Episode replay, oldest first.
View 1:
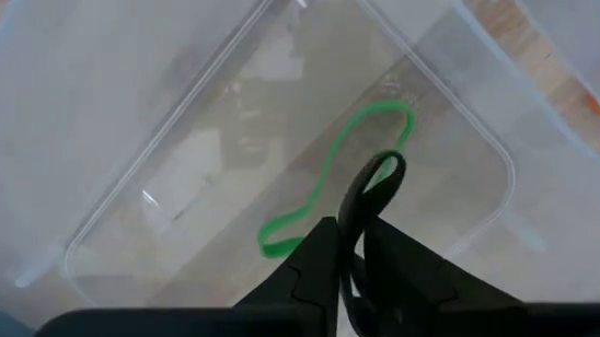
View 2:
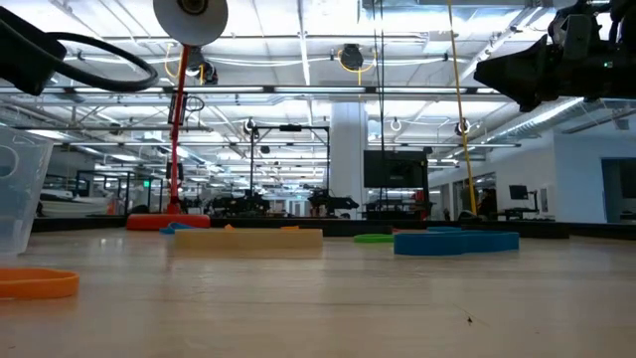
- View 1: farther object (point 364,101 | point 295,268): point 364,101
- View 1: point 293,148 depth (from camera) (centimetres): 13.6
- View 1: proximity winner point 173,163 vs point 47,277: point 173,163
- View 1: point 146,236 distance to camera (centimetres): 15.7
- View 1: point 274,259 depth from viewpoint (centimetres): 15.5
